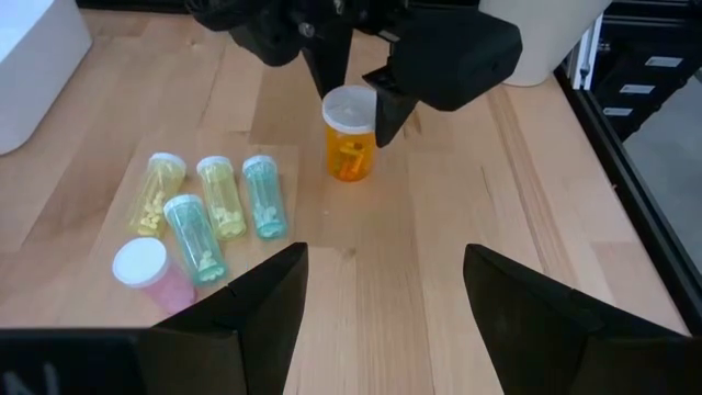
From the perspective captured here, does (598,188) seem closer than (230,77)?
Yes

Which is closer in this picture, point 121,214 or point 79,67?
point 121,214

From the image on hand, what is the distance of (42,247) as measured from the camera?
248mm

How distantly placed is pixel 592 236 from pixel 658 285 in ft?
0.180

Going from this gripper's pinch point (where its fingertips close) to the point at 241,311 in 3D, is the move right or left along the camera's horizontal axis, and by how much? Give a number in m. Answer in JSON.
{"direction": "left", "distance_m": 0.031}

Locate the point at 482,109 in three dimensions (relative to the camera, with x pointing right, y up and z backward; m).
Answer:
(0.132, 0.095, -0.365)

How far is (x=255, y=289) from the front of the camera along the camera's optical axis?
7.5 centimetres

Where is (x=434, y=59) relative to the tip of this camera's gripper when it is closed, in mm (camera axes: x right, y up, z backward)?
(28, 85, -56)

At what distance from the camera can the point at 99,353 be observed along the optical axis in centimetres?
3.4

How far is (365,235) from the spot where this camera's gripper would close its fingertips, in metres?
0.162

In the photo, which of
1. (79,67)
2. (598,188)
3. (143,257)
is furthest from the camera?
(79,67)

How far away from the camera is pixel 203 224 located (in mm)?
249

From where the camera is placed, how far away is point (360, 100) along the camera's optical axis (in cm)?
25.7

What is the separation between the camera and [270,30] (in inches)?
6.72

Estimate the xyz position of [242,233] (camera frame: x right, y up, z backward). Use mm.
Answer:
(-83, -24, -264)

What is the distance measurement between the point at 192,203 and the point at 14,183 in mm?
153

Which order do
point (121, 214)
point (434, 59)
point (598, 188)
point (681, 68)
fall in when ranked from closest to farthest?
1. point (434, 59)
2. point (121, 214)
3. point (598, 188)
4. point (681, 68)

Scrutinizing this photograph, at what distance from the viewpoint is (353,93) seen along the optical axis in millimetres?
259

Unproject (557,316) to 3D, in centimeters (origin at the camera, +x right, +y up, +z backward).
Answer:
(3.6, -2.1, -6.3)

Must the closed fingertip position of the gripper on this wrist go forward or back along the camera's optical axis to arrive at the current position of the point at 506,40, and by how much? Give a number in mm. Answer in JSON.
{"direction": "forward", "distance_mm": 62}

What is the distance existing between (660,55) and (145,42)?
0.645 meters

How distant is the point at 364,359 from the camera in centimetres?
22.2

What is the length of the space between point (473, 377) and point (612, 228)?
0.181m

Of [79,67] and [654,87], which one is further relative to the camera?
[654,87]

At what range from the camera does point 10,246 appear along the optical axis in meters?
0.247

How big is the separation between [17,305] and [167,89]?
0.216 metres

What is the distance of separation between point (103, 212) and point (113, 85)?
15.2 cm
